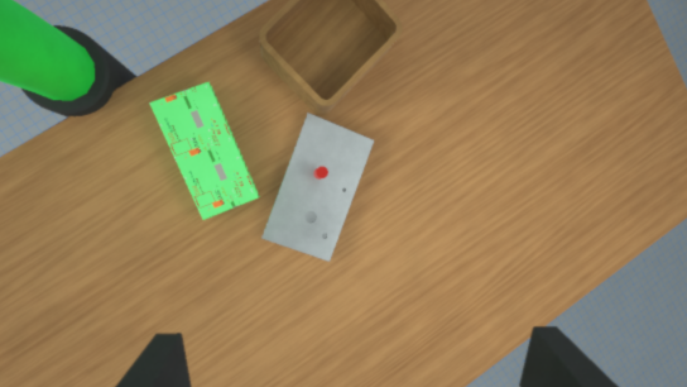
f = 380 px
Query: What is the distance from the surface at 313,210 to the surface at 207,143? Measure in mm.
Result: 140
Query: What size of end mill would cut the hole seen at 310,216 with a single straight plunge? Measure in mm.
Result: 14
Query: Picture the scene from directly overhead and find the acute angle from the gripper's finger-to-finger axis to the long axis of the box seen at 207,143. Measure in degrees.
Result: 68
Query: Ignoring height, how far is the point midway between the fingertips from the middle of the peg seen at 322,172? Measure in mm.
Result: 79
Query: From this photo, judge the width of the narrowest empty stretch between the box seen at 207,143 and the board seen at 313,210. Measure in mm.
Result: 19
